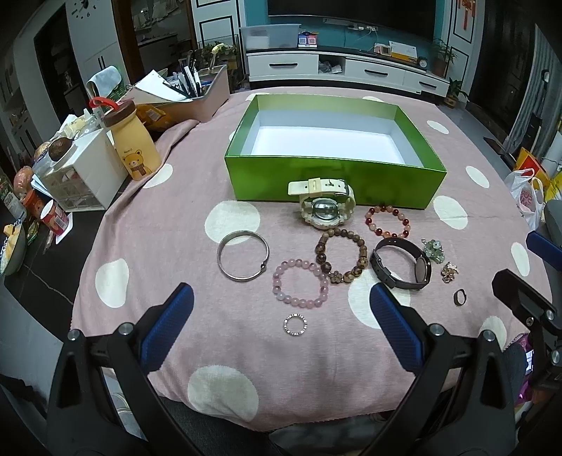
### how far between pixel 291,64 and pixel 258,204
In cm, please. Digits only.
176.4

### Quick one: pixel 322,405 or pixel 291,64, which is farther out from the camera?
pixel 291,64

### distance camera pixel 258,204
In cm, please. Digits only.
28.3

